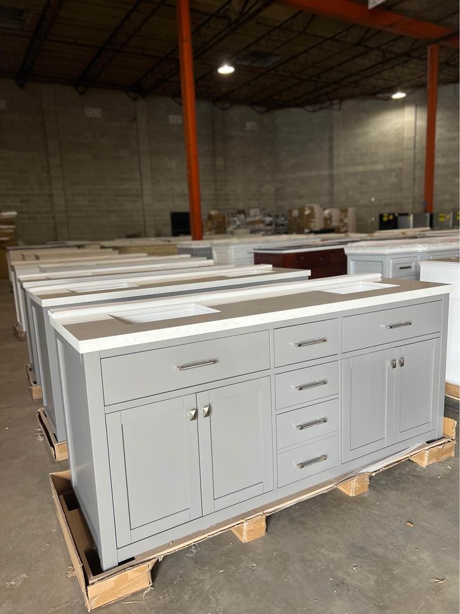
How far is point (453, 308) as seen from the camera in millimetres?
3451

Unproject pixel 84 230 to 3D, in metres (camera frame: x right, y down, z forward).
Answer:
(-4.89, -2.57, 14.79)

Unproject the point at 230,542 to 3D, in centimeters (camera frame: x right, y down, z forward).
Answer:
(0, 112, 210)

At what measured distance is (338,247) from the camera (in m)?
8.10

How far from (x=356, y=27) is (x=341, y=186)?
633cm

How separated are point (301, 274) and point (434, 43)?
11.5 meters

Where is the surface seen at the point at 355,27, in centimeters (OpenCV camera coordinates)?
(334, -742, 1169)

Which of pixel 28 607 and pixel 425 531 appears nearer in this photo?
pixel 28 607

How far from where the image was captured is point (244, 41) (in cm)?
1209

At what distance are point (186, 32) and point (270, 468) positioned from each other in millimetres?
9243

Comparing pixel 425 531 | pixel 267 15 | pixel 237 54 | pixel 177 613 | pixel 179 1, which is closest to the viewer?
pixel 177 613

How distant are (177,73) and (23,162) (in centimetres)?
553

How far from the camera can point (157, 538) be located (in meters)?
1.82

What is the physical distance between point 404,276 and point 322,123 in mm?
14396

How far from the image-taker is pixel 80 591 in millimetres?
1833

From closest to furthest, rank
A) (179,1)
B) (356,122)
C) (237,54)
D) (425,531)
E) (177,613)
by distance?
1. (177,613)
2. (425,531)
3. (179,1)
4. (237,54)
5. (356,122)

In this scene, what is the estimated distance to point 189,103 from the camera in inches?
362

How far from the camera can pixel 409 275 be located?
16.8ft

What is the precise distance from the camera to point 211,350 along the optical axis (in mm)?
1876

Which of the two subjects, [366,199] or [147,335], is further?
[366,199]

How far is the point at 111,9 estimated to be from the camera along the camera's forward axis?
1006cm

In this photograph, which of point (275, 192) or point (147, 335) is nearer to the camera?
point (147, 335)

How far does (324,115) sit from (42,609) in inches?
731
